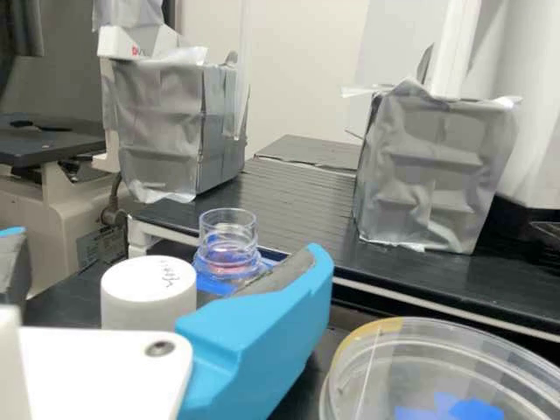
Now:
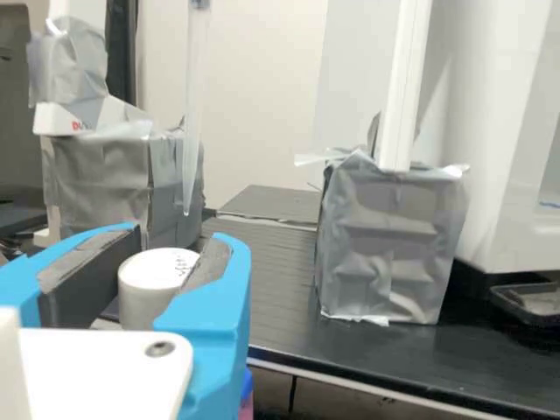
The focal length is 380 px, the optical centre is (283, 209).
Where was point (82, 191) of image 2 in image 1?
[140, 115]
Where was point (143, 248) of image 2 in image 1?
[193, 173]
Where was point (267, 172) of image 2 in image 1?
[301, 125]
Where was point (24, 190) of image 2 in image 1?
[79, 122]
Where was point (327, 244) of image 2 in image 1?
[370, 171]
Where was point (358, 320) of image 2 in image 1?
[395, 245]
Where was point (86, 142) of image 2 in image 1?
[144, 66]
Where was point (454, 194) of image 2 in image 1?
[503, 125]
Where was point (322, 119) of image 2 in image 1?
[365, 63]
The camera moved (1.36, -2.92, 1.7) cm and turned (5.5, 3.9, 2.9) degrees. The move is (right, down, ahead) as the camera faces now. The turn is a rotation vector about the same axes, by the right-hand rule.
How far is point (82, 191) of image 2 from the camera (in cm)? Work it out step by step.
Same point in image 1: (140, 115)
Lens distortion: small
Corrected for the turn = (140, 115) rotated by (-5.5, -3.9, -2.9) degrees = (109, 159)
Disparity in y = 159 - 191 = -32 px
Pixels from centre = 159 - 209 = -50 px
Depth = (focal length * move down - pixels from centre * move ahead) / disparity = (380 * (-2.92) - (-50) * 1.7) / (-32) = (-1109.6 - (-85)) / (-32) = -1024.6 / (-32) = 32.0 cm
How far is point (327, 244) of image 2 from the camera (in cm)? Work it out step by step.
Same point in image 1: (370, 171)
Lens distortion: small
Corrected for the turn = (370, 171) rotated by (-5.5, -3.9, -2.9) degrees = (342, 204)
Disparity in y = 204 - 244 = -40 px
Pixels from centre = 204 - 209 = -5 px
Depth = (focal length * move down - pixels from centre * move ahead) / disparity = (380 * (-2.92) - (-5) * 1.7) / (-40) = (-1109.6 - (-8.5)) / (-40) = -1101.1 / (-40) = 27.5 cm
